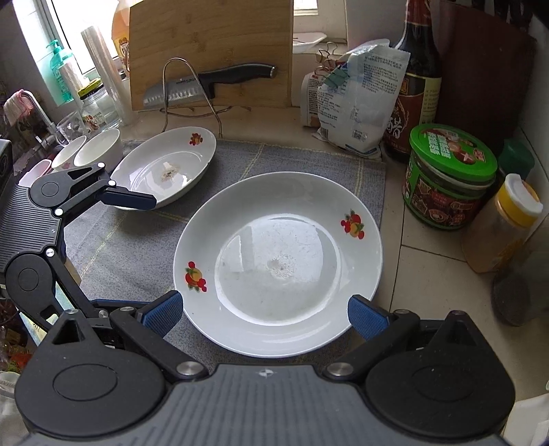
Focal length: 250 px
camera-to-green-lidded jar at [450, 175] distance:
17.7 centimetres.
camera depth of the single plate at [165, 172]:
35.7 centimetres.
camera range to the black-handled knife at [210, 85]:
33.8 centimetres.
the dark sauce bottle at [417, 85] depth (from camera):
20.4 centimetres.
